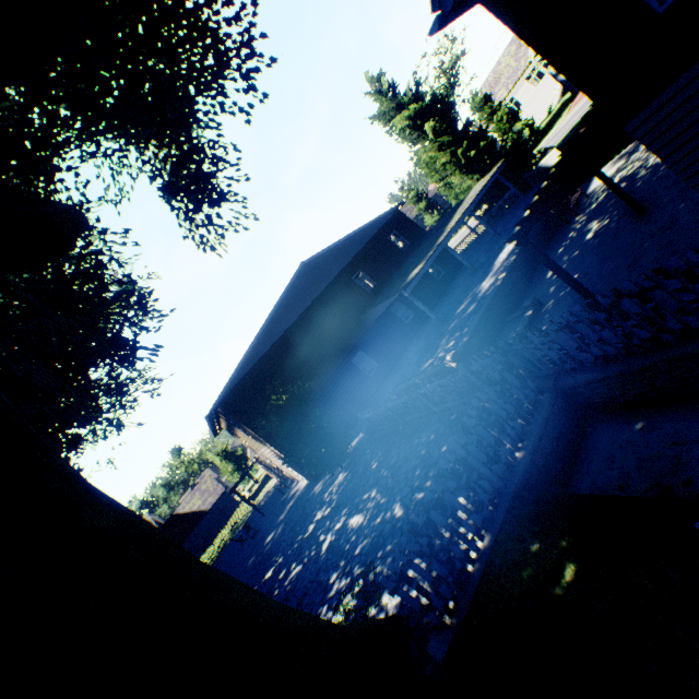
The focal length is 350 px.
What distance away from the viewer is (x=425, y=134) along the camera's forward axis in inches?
1094

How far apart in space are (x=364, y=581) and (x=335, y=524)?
4.32m

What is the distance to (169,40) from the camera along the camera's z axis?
10.1m

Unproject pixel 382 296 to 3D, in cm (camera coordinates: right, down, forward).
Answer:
(214, -340, 2241)

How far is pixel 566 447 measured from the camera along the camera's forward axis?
6.62 meters

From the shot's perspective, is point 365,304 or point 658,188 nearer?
point 658,188

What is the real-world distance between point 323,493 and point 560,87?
57768 mm

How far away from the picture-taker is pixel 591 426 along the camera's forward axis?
6.87 meters

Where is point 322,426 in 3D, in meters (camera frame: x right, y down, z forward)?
(-1.21, 3.48, 15.77)

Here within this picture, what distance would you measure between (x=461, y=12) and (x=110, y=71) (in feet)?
40.8

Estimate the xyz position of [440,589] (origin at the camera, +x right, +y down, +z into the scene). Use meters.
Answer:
(1.36, 3.56, 5.20)

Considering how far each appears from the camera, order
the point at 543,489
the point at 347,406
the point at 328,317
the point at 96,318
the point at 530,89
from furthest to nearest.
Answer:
the point at 530,89, the point at 328,317, the point at 347,406, the point at 96,318, the point at 543,489

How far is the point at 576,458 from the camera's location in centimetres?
661

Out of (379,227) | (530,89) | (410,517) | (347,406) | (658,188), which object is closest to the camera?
(410,517)

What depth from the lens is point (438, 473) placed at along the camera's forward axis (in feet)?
19.0

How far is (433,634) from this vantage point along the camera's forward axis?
5.13 metres

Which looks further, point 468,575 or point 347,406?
point 347,406

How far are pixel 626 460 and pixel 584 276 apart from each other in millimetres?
7722

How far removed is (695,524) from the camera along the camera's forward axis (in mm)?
3416

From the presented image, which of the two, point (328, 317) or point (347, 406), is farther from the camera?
point (328, 317)

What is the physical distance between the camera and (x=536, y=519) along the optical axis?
5.16m

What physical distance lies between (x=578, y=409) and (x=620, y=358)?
161 cm

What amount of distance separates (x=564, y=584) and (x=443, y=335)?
46.3 ft
